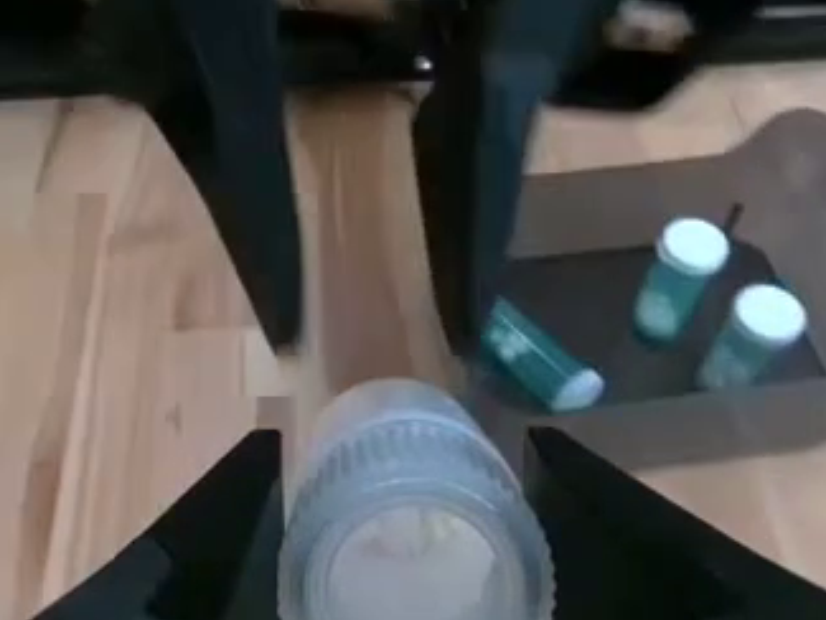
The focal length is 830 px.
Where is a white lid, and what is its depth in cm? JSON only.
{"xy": [692, 245], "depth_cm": 34.8}
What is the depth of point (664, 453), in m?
0.340
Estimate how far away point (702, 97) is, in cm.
48.8
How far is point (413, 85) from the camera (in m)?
0.501
